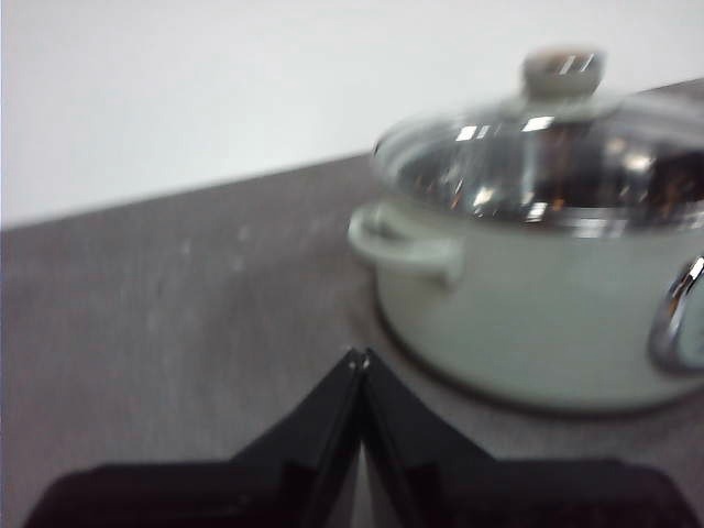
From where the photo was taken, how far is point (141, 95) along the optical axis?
2.163 ft

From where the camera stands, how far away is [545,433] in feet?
0.96

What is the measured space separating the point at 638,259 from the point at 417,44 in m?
0.61

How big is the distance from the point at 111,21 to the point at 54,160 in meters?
0.19

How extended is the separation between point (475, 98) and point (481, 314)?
25.43 inches

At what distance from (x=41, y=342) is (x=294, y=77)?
0.47m

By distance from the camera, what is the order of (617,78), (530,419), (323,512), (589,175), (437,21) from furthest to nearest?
(617,78) > (437,21) > (589,175) > (530,419) > (323,512)

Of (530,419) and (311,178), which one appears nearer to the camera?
(530,419)

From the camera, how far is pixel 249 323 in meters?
0.42

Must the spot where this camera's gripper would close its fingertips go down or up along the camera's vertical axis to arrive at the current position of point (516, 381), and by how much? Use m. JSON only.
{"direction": "down", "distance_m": 0.038}

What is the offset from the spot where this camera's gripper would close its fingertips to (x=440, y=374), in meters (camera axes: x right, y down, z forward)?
(0.055, 0.049, 0.210)

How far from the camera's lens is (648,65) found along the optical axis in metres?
0.89

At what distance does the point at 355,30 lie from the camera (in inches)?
27.93

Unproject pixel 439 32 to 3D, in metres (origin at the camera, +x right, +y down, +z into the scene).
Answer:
(0.118, -0.347, 0.750)

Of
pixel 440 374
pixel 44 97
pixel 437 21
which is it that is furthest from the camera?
pixel 437 21

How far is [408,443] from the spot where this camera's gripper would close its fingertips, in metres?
0.05

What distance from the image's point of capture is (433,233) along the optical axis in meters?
0.27

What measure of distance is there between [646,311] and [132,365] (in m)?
0.35

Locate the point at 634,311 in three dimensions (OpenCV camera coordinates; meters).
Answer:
(0.132, 0.023, 0.242)

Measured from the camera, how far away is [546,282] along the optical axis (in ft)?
0.80

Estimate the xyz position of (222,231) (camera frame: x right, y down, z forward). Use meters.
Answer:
(-0.161, -0.039, 0.585)

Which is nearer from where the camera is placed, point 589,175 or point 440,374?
point 440,374

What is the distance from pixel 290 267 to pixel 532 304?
0.29 m

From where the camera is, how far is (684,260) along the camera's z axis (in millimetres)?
230

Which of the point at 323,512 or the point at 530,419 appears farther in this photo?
the point at 530,419

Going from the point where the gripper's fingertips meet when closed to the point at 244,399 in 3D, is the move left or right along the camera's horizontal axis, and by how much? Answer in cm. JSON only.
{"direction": "left", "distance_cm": 7.9}

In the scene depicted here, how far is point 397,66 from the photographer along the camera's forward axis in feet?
2.48
